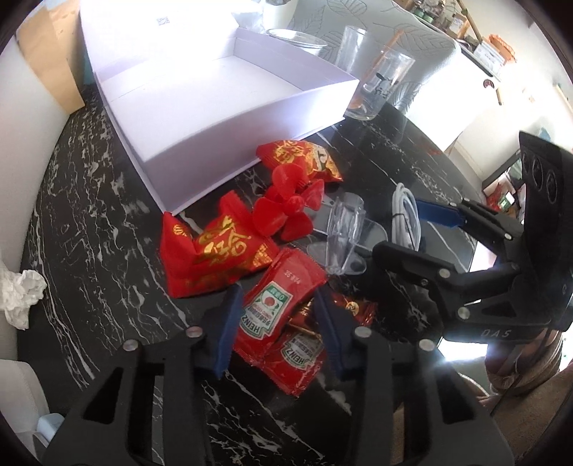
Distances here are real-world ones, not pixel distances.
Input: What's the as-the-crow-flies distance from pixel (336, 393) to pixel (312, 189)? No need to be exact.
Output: 140 mm
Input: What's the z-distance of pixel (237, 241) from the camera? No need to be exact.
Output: 120 mm
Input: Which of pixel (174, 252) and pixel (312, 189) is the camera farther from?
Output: pixel (312, 189)
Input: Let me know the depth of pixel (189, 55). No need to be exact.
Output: 224 mm
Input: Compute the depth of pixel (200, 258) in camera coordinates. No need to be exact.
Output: 106 mm
